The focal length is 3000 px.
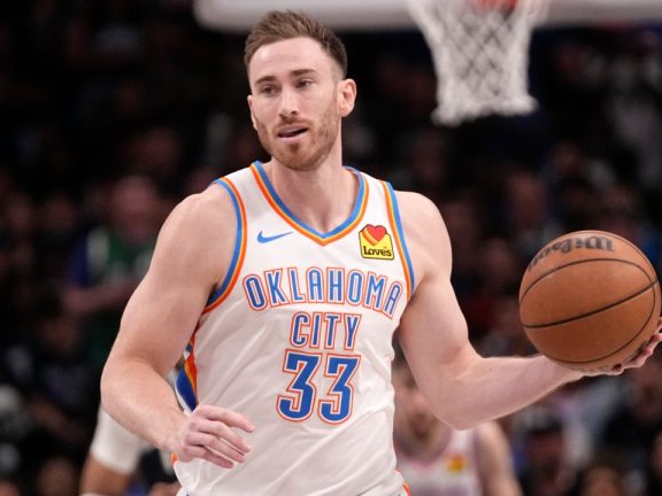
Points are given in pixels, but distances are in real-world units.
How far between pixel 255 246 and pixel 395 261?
576mm

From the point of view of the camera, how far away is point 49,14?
2988cm

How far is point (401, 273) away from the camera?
32.8ft

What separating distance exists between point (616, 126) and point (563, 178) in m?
1.64

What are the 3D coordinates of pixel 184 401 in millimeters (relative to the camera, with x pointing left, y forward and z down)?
(491, 10061, 514)

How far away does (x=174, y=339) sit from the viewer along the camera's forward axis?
30.8ft

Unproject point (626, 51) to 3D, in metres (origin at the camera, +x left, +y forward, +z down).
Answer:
(-2.57, 26.12, -1.71)

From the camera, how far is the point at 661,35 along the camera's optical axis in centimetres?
1735

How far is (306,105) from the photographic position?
31.7ft

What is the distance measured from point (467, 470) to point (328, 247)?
6.31 meters

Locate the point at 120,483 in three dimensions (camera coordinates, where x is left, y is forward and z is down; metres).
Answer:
(0.91, 12.93, 1.02)

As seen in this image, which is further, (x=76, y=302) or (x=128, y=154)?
(x=128, y=154)

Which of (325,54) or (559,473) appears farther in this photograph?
(559,473)

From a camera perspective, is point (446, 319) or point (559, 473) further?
point (559, 473)

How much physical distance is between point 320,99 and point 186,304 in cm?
87

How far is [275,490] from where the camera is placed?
375 inches

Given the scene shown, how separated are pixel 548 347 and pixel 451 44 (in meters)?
7.62

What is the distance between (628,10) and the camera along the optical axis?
51.2ft

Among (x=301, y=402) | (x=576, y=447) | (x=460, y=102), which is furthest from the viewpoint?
(x=576, y=447)

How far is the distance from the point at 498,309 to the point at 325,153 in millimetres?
11842

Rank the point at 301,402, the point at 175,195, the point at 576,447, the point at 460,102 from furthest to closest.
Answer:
1. the point at 175,195
2. the point at 576,447
3. the point at 460,102
4. the point at 301,402

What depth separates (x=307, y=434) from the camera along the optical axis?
9.55 metres

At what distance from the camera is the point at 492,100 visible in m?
16.7
